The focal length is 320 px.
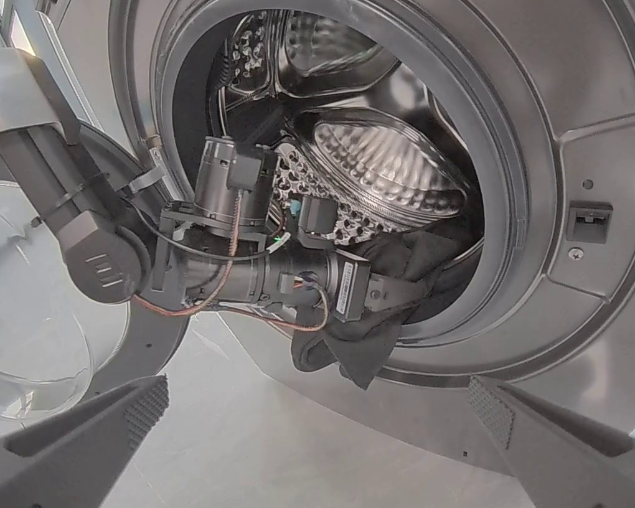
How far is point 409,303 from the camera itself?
0.898 feet

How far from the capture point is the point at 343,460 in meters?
0.510

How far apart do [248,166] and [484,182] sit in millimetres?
142

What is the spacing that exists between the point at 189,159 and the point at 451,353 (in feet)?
1.033

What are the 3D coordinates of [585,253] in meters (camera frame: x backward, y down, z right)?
(-0.145, 0.003, 0.144)

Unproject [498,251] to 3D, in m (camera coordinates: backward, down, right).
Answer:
(-0.177, 0.000, 0.106)

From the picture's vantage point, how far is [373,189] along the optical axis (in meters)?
0.526

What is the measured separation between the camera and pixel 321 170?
22.03 inches

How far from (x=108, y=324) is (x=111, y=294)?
0.671ft

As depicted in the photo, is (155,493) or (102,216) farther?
(155,493)

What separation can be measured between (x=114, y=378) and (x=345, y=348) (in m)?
0.315

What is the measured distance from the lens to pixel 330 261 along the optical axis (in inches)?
9.97

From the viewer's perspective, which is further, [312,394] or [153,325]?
[312,394]

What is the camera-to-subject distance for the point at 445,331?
0.828ft

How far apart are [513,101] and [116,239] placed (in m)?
0.232

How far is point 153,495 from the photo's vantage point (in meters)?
0.530

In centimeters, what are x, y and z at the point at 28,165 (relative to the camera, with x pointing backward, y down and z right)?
(-15.9, -5.2, -18.6)

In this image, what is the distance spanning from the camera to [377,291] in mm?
258

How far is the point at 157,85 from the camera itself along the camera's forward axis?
0.240 meters

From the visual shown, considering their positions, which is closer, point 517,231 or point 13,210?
point 517,231

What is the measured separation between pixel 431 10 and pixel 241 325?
1.643 feet

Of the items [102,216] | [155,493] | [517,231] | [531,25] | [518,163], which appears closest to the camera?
[531,25]

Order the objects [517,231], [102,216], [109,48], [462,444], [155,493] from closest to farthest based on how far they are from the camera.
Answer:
[517,231], [102,216], [109,48], [462,444], [155,493]
